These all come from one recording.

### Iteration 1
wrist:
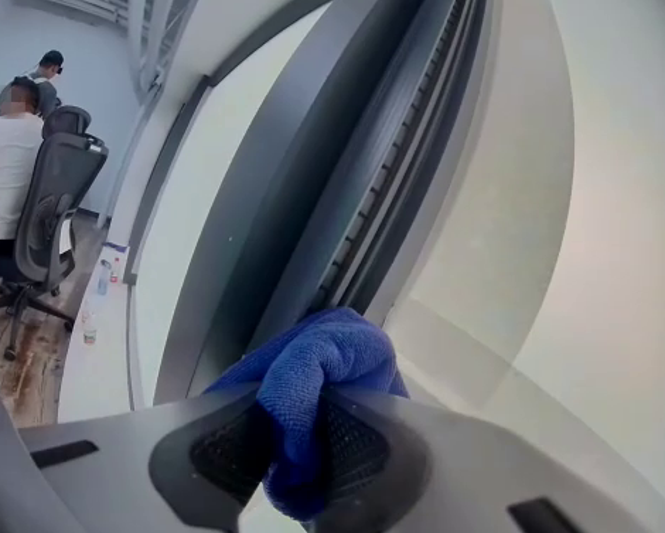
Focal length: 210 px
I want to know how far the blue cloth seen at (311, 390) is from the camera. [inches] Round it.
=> 3 inches
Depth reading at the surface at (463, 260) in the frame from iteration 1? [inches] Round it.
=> 6 inches
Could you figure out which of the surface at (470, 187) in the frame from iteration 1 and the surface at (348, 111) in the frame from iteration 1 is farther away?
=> the surface at (470, 187) in the frame from iteration 1

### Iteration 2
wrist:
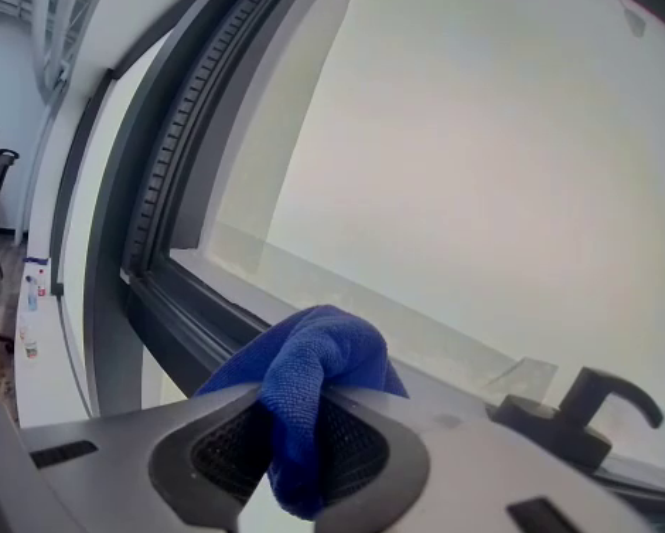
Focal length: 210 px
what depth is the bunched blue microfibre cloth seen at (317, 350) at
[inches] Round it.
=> 4 inches
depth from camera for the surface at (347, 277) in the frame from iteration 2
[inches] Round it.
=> 7 inches
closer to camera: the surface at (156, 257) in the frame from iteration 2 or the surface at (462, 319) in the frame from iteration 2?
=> the surface at (462, 319) in the frame from iteration 2
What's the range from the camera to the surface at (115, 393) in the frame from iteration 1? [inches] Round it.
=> 21 inches
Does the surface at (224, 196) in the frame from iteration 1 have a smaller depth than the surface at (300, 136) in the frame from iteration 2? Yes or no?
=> yes
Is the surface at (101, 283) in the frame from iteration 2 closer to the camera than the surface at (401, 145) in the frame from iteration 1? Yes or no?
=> no
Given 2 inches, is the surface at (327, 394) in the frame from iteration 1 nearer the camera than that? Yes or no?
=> no
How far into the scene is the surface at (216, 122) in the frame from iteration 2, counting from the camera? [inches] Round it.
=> 7 inches
